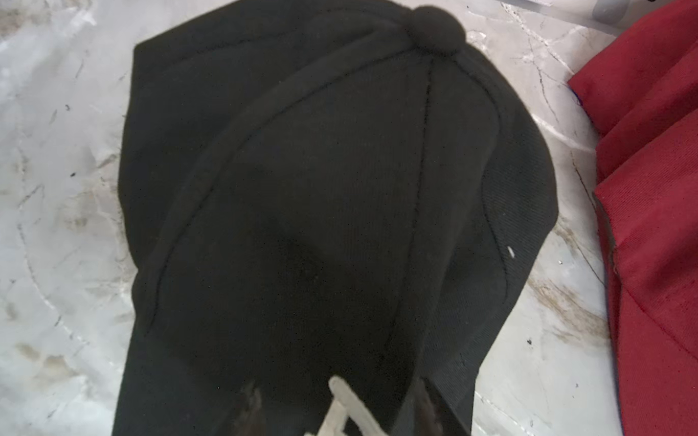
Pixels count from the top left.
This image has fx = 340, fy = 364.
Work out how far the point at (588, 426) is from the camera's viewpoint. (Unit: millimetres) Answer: Roughly 192 mm from the viewpoint.
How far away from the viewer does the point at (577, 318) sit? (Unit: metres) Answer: 0.203 m or so.
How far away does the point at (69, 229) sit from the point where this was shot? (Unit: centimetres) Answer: Roughly 15.4 cm from the viewpoint.
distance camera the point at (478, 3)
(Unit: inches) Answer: Maybe 9.4 in.
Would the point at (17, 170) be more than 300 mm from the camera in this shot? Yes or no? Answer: no
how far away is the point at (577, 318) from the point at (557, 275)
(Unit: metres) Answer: I'd say 0.024 m.
